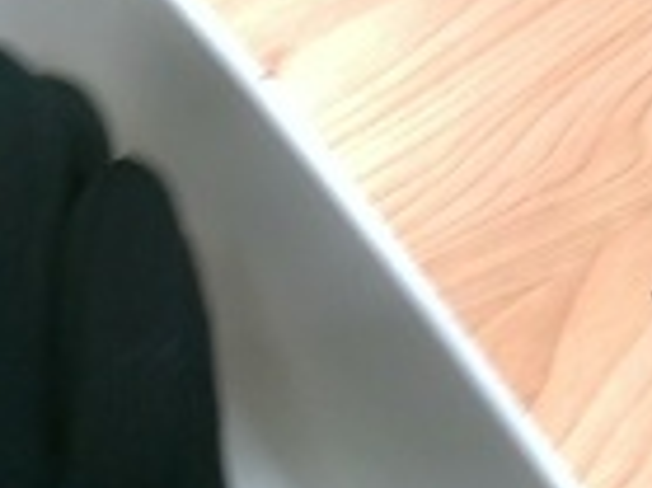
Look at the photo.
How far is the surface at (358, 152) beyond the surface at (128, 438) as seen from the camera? Around 78 mm
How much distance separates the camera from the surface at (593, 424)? Around 275 mm
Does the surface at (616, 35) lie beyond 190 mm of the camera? Yes
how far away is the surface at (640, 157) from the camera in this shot Around 315 mm
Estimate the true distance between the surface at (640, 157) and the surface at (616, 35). Around 44 mm
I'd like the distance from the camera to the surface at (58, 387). Around 217 mm
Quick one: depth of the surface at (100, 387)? Around 216 mm
